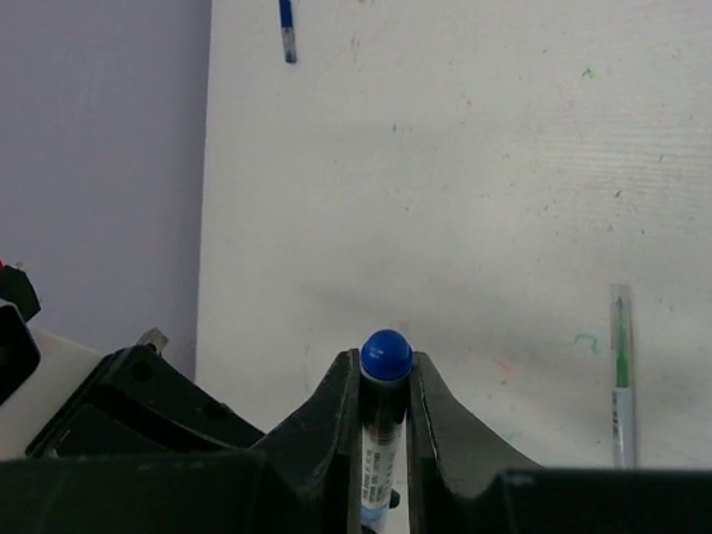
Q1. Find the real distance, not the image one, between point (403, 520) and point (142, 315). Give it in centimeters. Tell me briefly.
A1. Around 46.4 centimeters.

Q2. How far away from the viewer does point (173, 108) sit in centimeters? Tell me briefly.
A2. 71.3 centimeters or so.

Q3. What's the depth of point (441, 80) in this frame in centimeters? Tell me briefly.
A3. 37.8 centimeters or so.

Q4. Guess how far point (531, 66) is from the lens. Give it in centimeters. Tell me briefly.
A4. Looks like 32.0 centimeters.

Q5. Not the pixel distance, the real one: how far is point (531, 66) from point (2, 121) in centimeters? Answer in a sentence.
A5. I'd say 56.1 centimeters.

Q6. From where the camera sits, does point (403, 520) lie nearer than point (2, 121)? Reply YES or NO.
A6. YES

